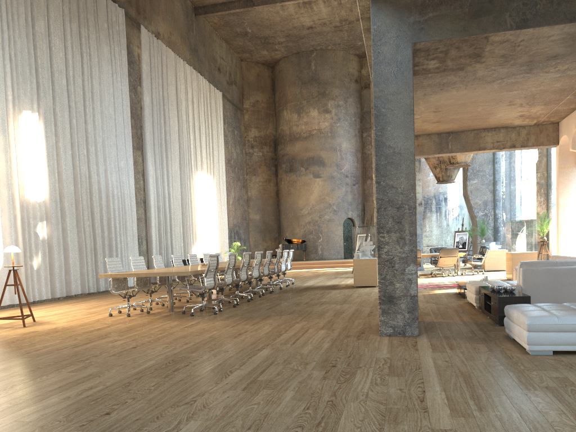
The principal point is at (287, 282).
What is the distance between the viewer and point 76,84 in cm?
1303

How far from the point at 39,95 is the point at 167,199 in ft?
21.8

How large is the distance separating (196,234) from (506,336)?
53.6 feet

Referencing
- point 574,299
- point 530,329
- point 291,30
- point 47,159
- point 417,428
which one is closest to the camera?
point 417,428

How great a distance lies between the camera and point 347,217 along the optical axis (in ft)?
90.3

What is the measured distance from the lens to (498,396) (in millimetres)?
3363

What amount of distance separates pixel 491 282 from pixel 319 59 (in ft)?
71.9

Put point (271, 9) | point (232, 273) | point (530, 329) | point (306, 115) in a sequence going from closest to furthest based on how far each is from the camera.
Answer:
point (530, 329) → point (232, 273) → point (271, 9) → point (306, 115)

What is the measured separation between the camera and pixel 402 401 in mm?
3339

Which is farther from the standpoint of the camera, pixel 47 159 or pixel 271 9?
pixel 271 9

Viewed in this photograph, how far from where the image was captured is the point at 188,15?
67.6ft

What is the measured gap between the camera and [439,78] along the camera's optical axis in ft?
27.7

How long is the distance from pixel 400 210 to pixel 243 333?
96.6 inches

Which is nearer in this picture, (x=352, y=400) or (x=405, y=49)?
(x=352, y=400)

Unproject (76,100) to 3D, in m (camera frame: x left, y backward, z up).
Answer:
(5.57, -13.04, 4.80)

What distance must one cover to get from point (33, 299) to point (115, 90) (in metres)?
7.12

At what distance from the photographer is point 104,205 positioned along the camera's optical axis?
46.7ft

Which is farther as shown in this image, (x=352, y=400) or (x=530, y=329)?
(x=530, y=329)

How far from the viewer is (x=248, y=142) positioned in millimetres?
27891

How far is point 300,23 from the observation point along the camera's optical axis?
76.1 feet

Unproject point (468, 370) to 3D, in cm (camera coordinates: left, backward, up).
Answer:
(-149, -406, -72)

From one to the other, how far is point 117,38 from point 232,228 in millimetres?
11507

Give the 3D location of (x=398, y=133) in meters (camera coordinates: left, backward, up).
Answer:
(-1.24, -5.55, 1.67)
